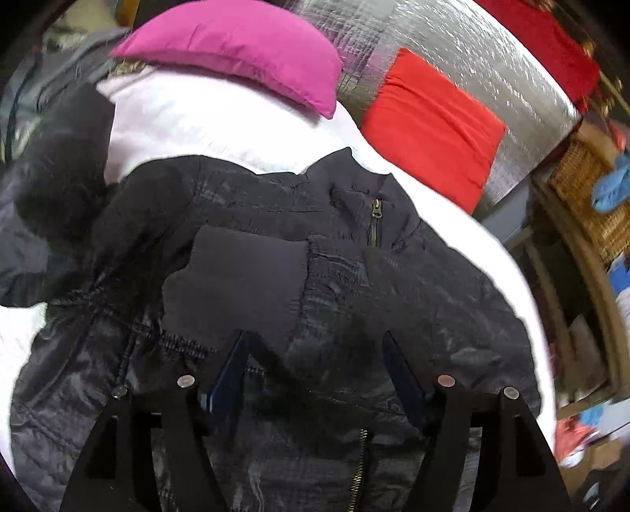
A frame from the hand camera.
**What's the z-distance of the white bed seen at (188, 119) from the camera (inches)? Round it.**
roughly 10 in

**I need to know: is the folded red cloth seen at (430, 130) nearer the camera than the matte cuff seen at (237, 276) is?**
no

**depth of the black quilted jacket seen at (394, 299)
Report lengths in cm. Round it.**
roughly 17 cm

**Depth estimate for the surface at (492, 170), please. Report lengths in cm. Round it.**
roughly 61 cm

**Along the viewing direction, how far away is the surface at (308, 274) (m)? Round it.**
roughly 0.15 m

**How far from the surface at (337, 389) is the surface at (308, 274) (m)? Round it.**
roughly 0.07 m

